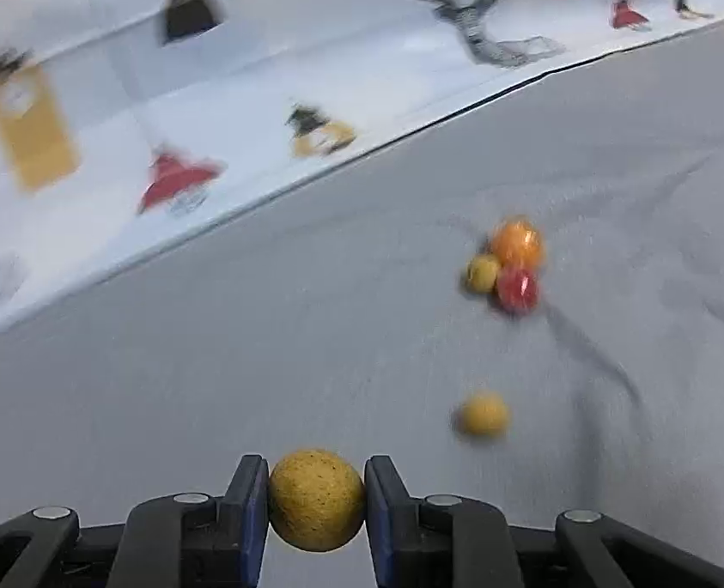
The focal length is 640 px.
Estimate how far from the lens the spot at column 544, row 175 is.
52.8 centimetres
Please tell me the depth of the spot at column 19, row 120 as seen from the camera.
48.9 centimetres
Estimate the true distance between the spot at column 306, row 223 and the spot at column 394, row 245.
7.5 centimetres
What is the depth value of the spot at column 256, row 46?
56.5 centimetres
What is the depth value of the spot at column 306, row 223?
50.7 centimetres
hey which is further back, the spot at column 652, row 506 or the spot at column 394, row 245
The spot at column 394, row 245
Could you estimate how far the spot at column 18, row 22 is from the camera?
45.1 centimetres
